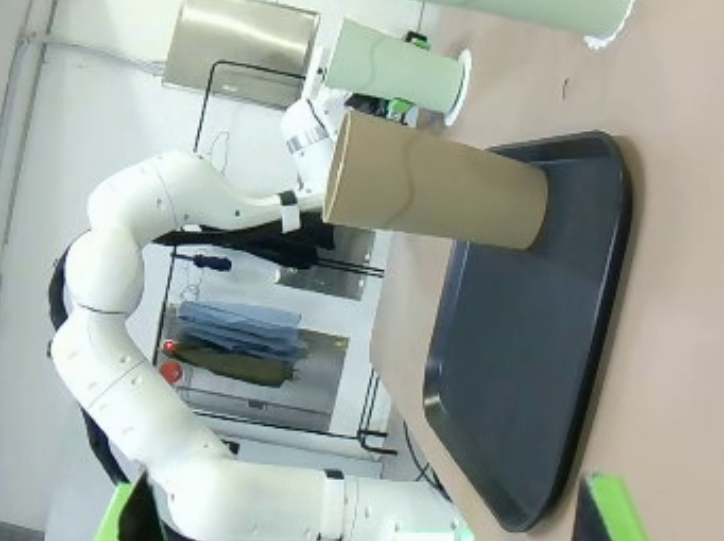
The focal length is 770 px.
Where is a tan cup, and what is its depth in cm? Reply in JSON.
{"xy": [398, 177], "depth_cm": 53.1}
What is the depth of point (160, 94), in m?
4.187
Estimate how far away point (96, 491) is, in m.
4.181
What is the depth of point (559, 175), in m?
0.536
